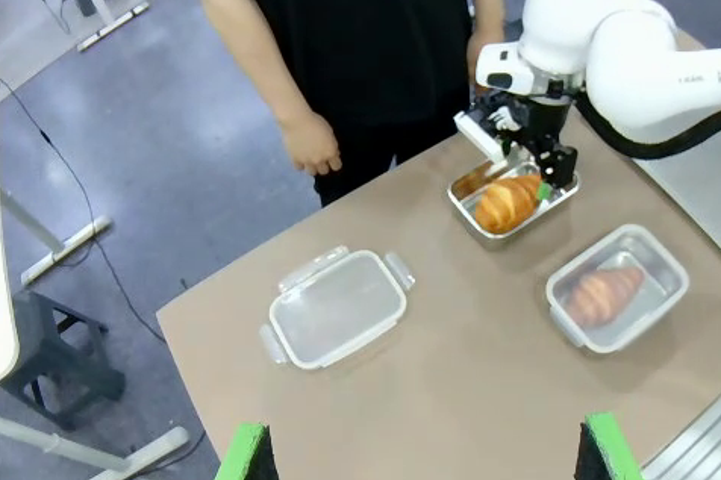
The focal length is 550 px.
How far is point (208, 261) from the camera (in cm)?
190.8
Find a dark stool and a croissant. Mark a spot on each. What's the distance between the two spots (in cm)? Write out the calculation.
Dark stool: pixel (49, 355), depth ~ 138.3 cm
Croissant: pixel (509, 200), depth ~ 80.2 cm
Gap across the image ~ 131.3 cm
Depth gap = 138.3 - 80.2 = 58.1 cm
Distance = sqrt(gap across the image**2 + depth gap**2) = sqrt(131.3**2 + 58.1**2) = 143.6 cm
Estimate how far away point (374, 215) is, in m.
0.86
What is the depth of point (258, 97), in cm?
225.5
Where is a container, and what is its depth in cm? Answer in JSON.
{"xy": [630, 246], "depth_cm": 77.9}
